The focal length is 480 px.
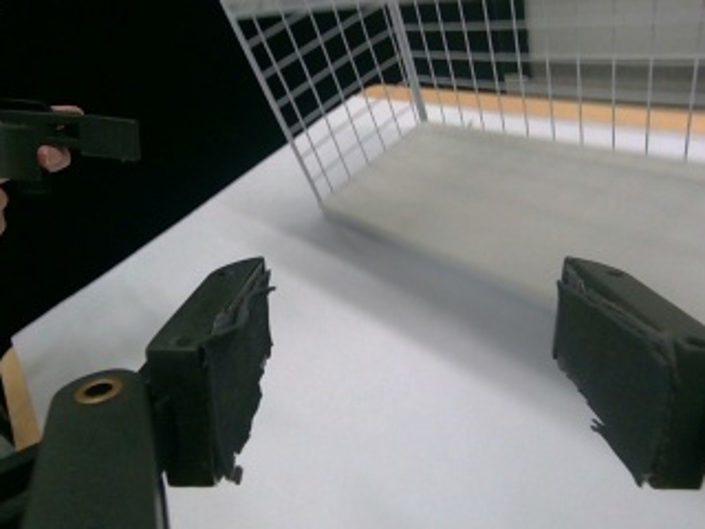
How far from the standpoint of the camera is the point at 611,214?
316 mm

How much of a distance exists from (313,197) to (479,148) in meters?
0.171

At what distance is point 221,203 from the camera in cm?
55.6

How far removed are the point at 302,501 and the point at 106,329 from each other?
0.939ft

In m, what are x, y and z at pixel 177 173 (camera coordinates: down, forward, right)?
(-0.181, 0.962, -0.346)

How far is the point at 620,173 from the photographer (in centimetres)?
34.1

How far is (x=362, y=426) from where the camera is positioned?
0.947 feet

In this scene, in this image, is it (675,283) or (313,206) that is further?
(313,206)

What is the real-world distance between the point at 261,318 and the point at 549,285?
244mm

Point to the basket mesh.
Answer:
[346, 100]

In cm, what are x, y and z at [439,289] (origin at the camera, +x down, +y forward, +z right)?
(1.8, 34.5, 6.3)

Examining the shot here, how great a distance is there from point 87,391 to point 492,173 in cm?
37.7

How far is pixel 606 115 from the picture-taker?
0.412 m

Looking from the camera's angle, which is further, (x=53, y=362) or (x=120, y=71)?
(x=120, y=71)

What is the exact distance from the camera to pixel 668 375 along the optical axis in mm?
65

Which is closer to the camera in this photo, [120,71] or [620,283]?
[620,283]

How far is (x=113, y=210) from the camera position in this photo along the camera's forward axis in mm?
933

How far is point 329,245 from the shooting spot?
0.430m
